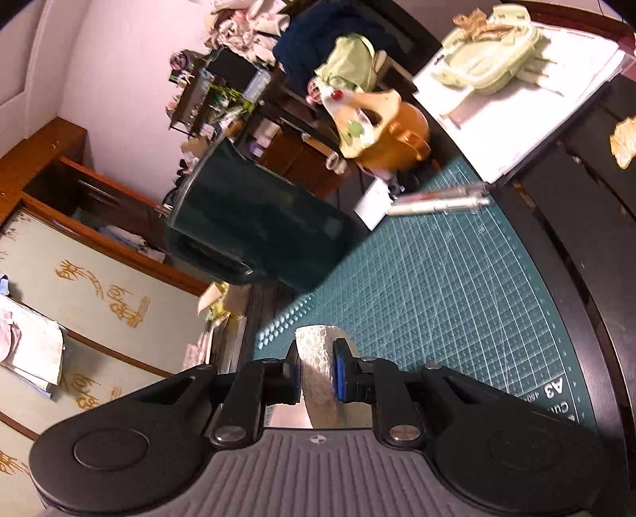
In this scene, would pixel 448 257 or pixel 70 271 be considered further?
pixel 70 271

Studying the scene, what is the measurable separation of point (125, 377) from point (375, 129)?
180.3cm

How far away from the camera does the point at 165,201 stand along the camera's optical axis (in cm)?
234.2

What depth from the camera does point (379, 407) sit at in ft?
0.22

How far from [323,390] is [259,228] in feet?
0.97

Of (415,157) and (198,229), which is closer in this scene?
(415,157)

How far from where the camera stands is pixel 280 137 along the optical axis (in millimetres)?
1830

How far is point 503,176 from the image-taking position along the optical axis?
8.41 inches

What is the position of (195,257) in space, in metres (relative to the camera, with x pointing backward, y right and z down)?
(-0.454, -0.201, -0.034)

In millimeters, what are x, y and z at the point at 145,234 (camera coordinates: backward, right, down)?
(-2700, -1817, -452)

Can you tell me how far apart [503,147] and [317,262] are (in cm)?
27.3

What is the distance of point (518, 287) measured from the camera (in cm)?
17.2

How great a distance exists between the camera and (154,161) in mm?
2217

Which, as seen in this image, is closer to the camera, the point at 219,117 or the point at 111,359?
the point at 111,359

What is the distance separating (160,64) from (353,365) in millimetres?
2582

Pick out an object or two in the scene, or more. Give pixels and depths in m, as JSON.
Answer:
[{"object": "dark green container", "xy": [254, 235], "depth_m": 0.376}, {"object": "pen", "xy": [441, 203], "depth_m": 0.259}, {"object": "dark counter", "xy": [565, 207], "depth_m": 0.156}]

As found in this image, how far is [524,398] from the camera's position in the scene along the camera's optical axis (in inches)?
5.43

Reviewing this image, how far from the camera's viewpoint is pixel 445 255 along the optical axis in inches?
9.67
